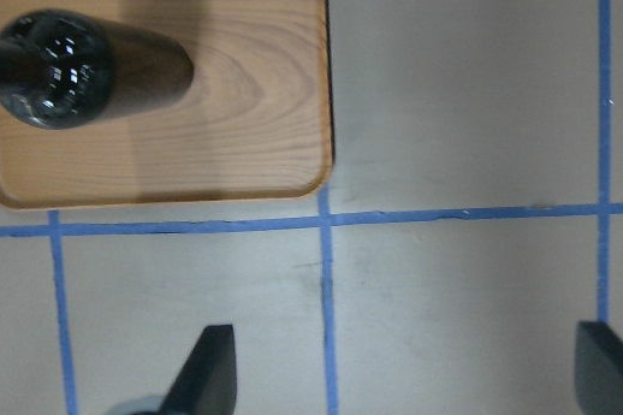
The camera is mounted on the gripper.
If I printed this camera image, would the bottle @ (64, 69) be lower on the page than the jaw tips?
Nope.
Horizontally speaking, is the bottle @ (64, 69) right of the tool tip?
Nope
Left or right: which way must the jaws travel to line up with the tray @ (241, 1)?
Going by the photo, left.
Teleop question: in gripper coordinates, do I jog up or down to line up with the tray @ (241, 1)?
Move the gripper up.
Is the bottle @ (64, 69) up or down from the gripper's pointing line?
It's up in the gripper's frame.
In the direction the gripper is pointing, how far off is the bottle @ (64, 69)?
Around 16 centimeters forward.
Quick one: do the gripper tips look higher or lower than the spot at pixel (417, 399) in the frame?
In the frame, the gripper tips appear higher than the spot at pixel (417, 399).
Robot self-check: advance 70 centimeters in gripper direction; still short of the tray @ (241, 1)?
Nope
